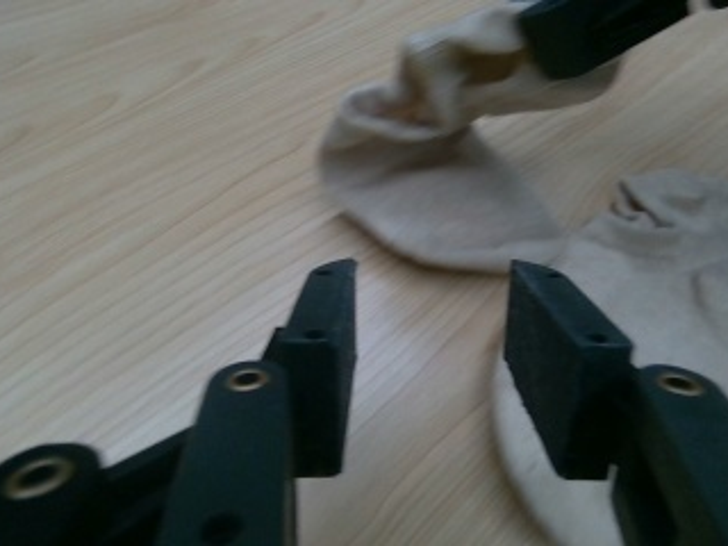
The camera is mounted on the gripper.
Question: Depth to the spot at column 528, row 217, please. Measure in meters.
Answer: 0.196 meters

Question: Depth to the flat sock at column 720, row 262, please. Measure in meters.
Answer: 0.180 meters

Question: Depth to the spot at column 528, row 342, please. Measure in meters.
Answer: 0.091 meters

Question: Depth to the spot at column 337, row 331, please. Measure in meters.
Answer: 0.077 meters

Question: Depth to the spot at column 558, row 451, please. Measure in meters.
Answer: 0.078 meters

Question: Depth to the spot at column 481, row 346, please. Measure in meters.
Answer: 0.170 meters

